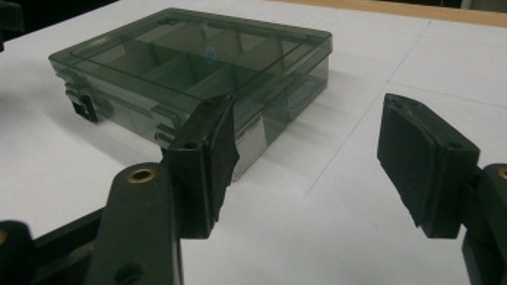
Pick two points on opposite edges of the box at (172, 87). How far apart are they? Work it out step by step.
True span ~ 20.3 cm
Edge pixels: (54, 70), (302, 107)
Span in pixels = sqrt((302 - 54)**2 + (107 - 70)**2) = 251 px
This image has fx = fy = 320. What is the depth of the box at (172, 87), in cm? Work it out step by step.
Distance from the camera = focal length * true span / span in pixels = 320 * 20.3 / 251 = 25.9 cm
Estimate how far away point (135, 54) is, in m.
0.27
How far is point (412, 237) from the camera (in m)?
0.15
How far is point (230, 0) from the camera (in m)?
0.50
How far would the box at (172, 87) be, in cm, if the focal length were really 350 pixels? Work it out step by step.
Distance from the camera = focal length * true span / span in pixels = 350 * 20.3 / 251 = 28.3 cm
